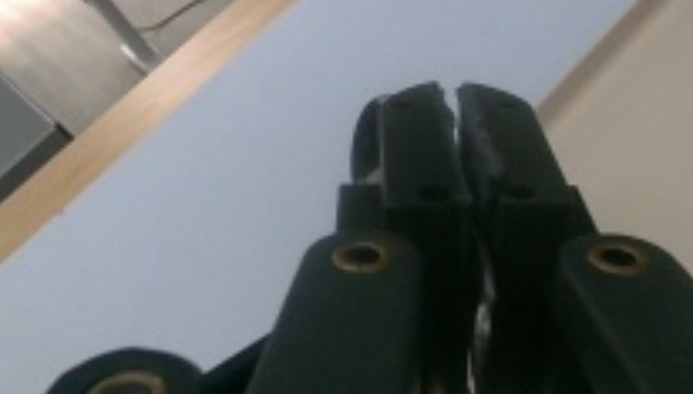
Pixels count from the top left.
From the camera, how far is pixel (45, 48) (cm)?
248.8 cm
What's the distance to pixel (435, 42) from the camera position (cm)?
39.3 cm
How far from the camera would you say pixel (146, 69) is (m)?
2.053 m
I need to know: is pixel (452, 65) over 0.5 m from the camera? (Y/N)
N
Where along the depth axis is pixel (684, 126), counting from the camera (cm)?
28.4 cm
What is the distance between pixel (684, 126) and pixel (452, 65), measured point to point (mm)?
127 mm
